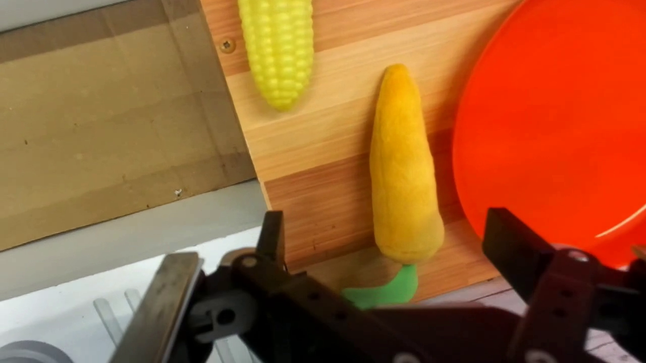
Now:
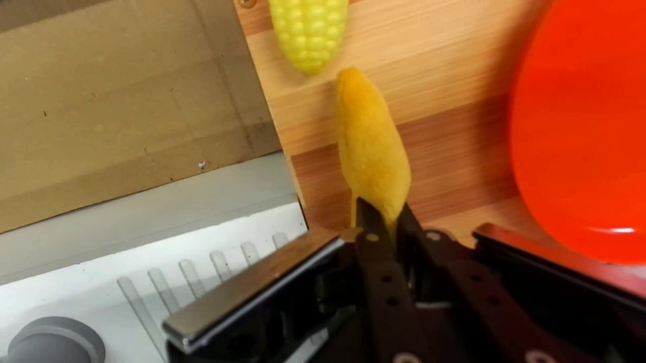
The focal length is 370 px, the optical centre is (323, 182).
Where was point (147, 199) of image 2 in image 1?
[123, 225]
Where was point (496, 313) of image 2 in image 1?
on the gripper
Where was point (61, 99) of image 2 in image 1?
[43, 128]
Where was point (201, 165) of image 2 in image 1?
[177, 192]
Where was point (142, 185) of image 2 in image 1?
[118, 212]
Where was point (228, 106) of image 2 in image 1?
[205, 137]
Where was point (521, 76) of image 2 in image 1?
[461, 115]
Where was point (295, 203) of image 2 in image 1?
hidden
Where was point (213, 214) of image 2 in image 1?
[190, 237]
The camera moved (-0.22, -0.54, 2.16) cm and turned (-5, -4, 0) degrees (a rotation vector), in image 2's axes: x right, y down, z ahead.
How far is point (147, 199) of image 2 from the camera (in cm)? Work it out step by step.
In image 1: (123, 225)
Lens distortion: small
Corrected for the turn = (123, 225) rotated by (5, 4, 0) degrees = (156, 192)
Disparity in x = 156 - 147 = 9 px, too small to triangulate
Depth by eye ≈ 28.1 cm
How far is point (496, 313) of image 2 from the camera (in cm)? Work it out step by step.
In image 1: it moves with the camera, so can't triangulate
Depth by eye ≈ 8.3 cm
